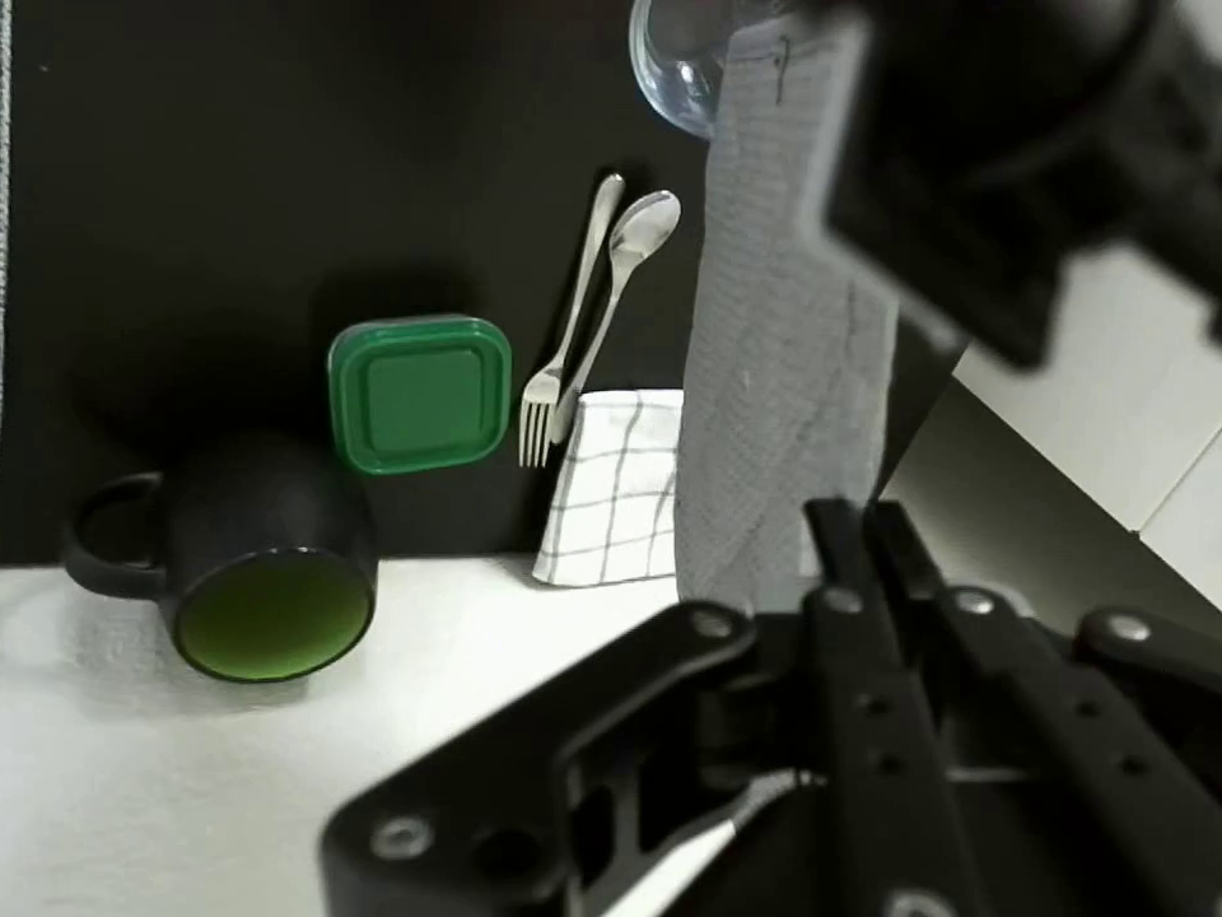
Question: Judging by the image, how wide do you think the green box seen at (x=419, y=395) is? A rough figure will do.
Answer: approximately 9 centimetres

Question: For this image, determine the depth of the green box seen at (x=419, y=395). A rough figure will do.
Answer: approximately 48 centimetres

Question: Where along the depth axis is the fork seen at (x=541, y=392), counting from the camera? A rough figure will do.
Answer: approximately 55 centimetres

